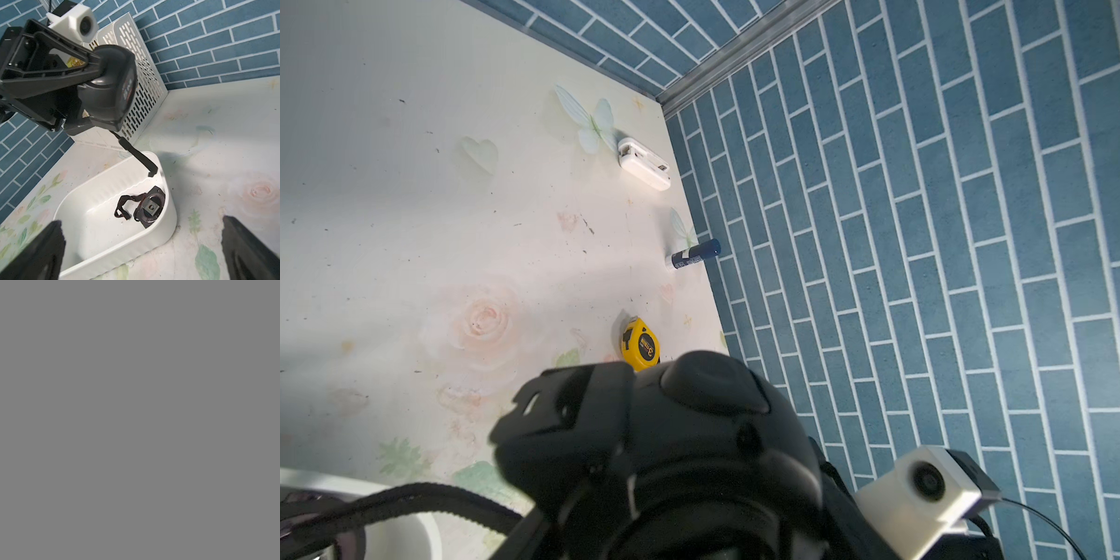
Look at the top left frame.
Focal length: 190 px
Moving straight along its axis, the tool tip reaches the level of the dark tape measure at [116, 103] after 3.5 inches.
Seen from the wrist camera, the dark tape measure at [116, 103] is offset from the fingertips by 0.8 inches left.
